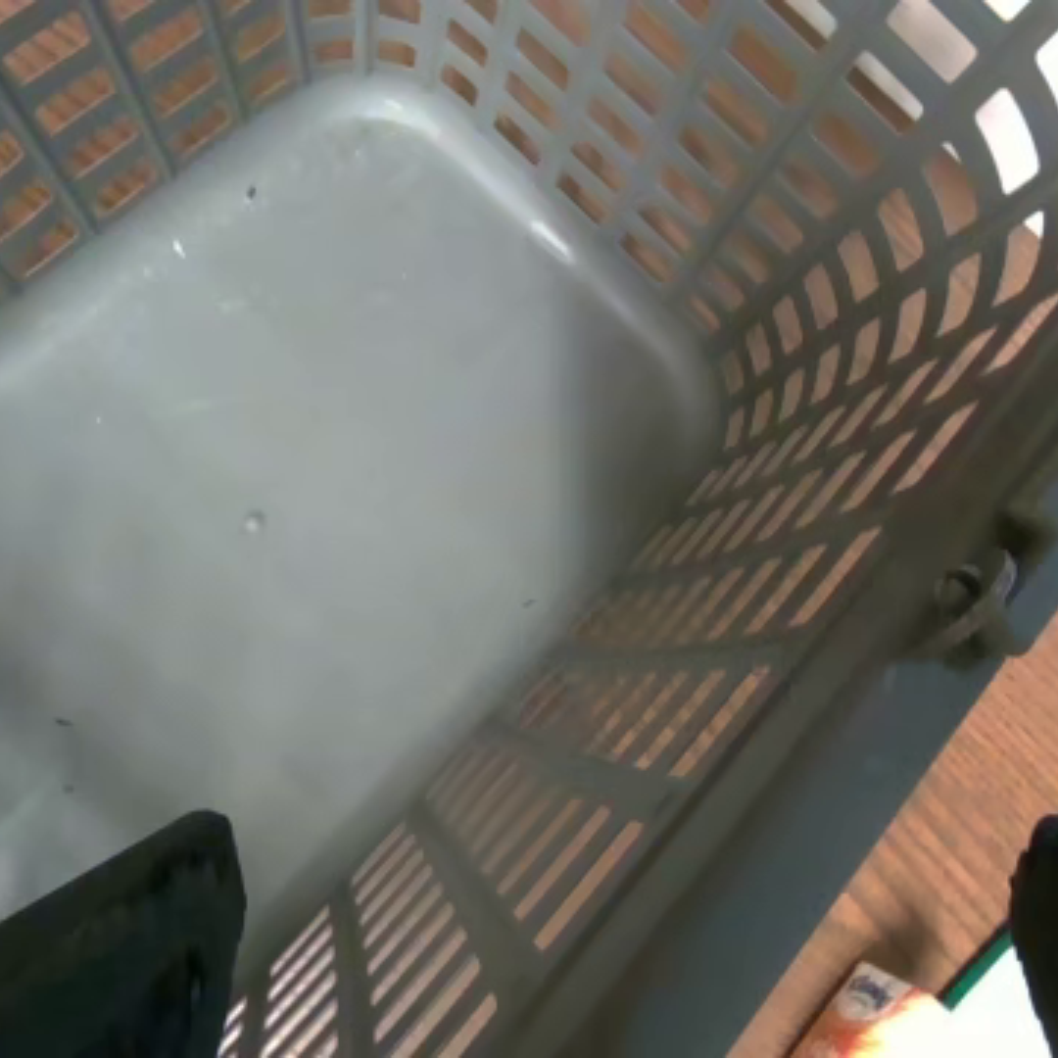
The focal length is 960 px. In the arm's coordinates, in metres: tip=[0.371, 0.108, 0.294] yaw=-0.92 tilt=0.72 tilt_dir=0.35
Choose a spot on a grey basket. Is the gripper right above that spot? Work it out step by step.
Grey basket: at (263, 442)
Spot straight below the gripper: (434, 783)
Gap right in the image: about -0.069 m
Gap up in the image: about 0.126 m
Image right, in the arm's axes = (cos(yaw), sin(yaw)) = (cos(-0.92), sin(-0.92)) = (0.606, -0.796)
Image up, in the arm's axes = (-sin(yaw), cos(yaw)) = (0.796, 0.606)
Move = gap right * image right + gap up * image up = -0.069 * (0.606, -0.796) + 0.126 * (0.796, 0.606) = (0.058, 0.131) m
Goal = tip + move = (0.371, 0.108) + (0.058, 0.131) = (0.429, 0.239) m
Distance to move = sqrt(0.058^2 + 0.131^2) = 0.143 m
Lined up (within 0.02 m)? 0.143 >= 0.02, so no
